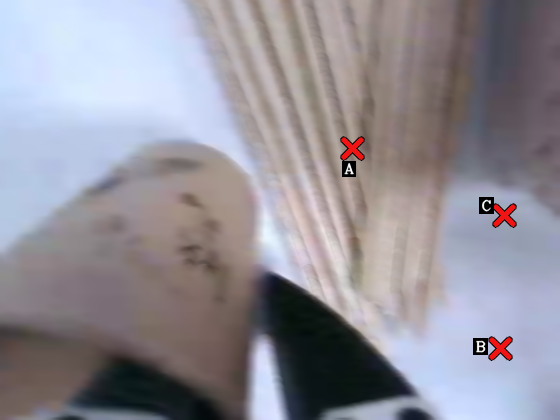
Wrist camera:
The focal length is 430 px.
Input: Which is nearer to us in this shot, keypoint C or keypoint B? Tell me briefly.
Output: Keypoint C.
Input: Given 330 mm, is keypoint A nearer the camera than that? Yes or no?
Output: yes
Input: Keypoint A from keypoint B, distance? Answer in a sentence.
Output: It's about 143 mm.
